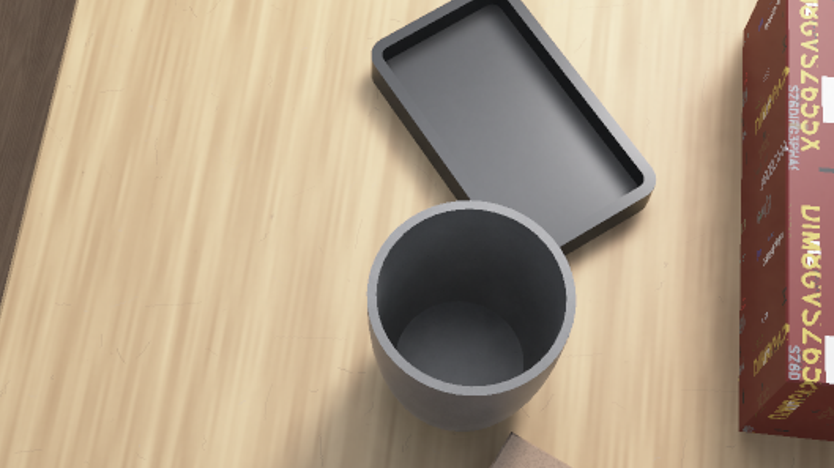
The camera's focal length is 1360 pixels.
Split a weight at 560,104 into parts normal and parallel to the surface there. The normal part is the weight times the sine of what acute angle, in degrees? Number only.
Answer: 89
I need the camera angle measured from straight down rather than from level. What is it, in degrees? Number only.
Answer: 23
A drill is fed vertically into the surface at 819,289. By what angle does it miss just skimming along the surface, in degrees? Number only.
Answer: 90
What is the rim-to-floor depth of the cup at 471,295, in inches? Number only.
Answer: 3.0
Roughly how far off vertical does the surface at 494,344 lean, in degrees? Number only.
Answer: 90
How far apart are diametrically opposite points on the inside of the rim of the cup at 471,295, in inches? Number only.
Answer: 2.6
